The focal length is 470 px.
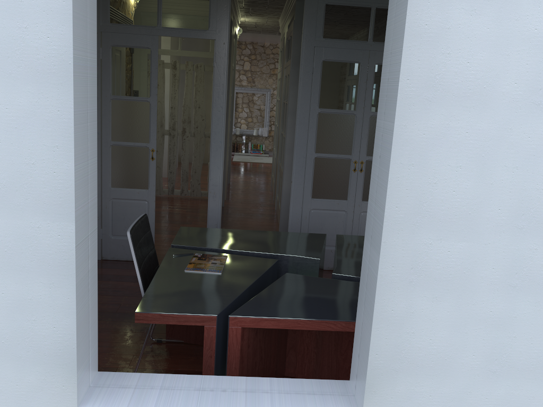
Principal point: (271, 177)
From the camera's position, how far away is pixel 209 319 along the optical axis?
2.29 meters

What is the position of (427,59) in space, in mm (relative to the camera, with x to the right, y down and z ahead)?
(526, -398, 1581)

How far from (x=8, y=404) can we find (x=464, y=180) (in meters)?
1.87

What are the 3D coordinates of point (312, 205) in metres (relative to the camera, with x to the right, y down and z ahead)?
(0.40, 0.28, 4.63)

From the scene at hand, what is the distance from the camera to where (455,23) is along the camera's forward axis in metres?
1.56

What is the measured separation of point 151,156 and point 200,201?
2.87 metres

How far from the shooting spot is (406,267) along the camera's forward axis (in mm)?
1714

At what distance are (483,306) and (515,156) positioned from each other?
569 millimetres

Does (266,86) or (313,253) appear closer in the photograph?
(313,253)

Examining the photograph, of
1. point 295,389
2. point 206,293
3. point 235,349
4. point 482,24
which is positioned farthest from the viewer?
point 206,293

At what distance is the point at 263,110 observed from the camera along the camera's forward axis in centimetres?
1279

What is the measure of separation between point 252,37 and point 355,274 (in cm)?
949

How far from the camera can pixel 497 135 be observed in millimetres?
1637

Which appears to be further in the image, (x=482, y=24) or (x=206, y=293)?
(x=206, y=293)

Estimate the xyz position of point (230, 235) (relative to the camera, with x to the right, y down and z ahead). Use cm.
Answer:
(-31, 44, 355)

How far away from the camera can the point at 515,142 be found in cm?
164

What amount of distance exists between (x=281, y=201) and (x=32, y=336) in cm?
429

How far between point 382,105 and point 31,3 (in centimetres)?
118

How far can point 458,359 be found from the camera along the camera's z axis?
1791 mm

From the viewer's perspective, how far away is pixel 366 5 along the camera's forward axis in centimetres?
430

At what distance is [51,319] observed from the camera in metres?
1.70

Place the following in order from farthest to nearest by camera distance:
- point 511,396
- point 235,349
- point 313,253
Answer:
point 313,253 → point 235,349 → point 511,396
